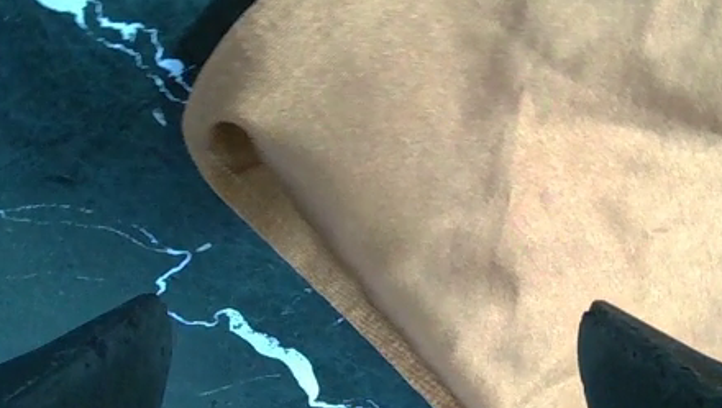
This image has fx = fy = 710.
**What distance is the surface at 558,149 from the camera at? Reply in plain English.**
Looking through the camera, the surface at 558,149 is about 0.203 m away.

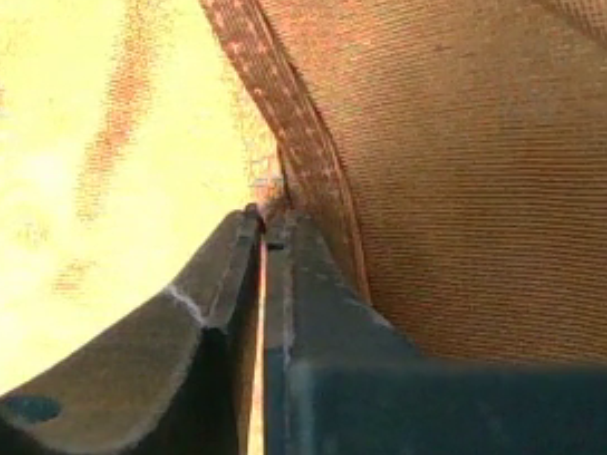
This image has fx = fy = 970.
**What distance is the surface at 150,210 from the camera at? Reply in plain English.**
Looking through the camera, the surface at 150,210 is about 0.171 m away.

